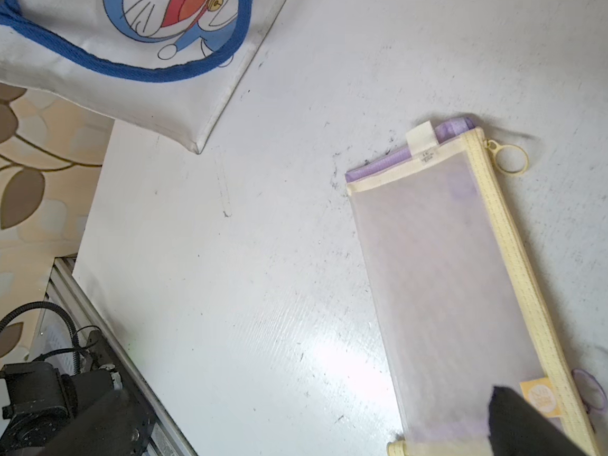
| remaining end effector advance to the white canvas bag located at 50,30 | 24.2 cm |
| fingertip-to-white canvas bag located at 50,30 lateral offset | 20.0 cm to the left |
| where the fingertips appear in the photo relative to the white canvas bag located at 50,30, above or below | below |
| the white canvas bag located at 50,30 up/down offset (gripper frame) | 8.1 cm up |
